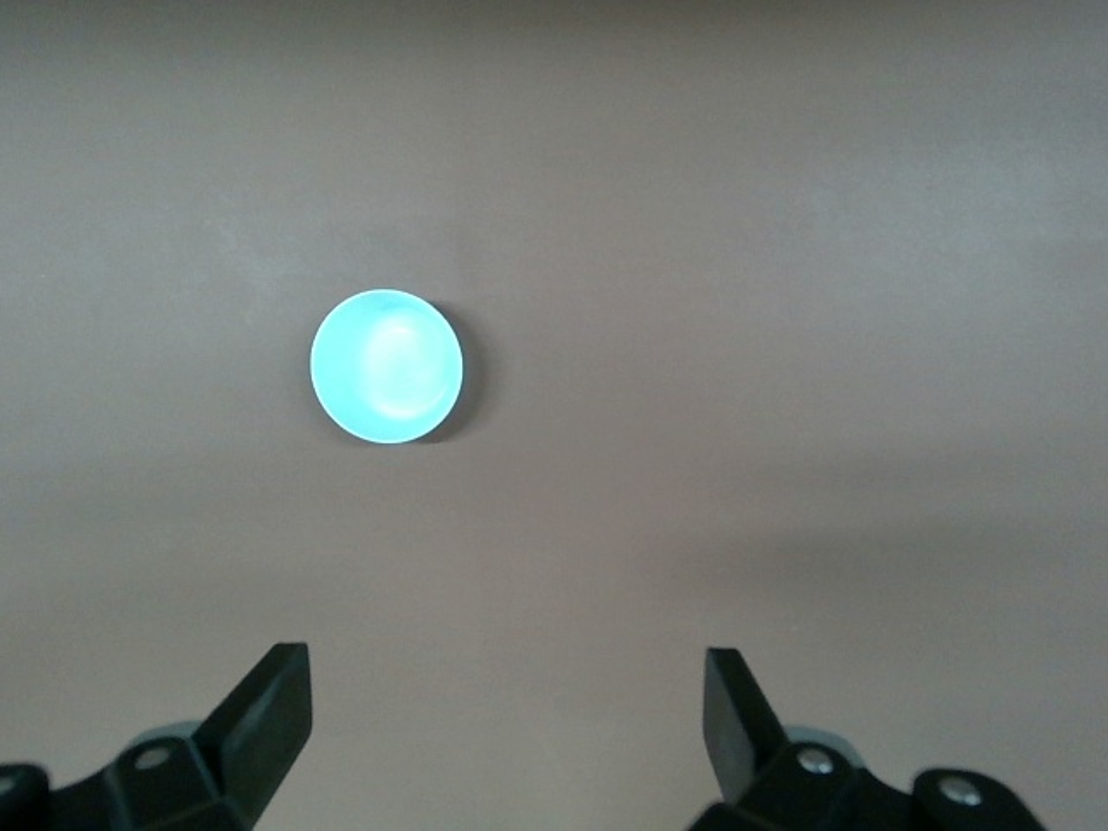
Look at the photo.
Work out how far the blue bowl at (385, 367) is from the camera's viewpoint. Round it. 56 centimetres
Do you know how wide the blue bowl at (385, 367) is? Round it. 12 centimetres
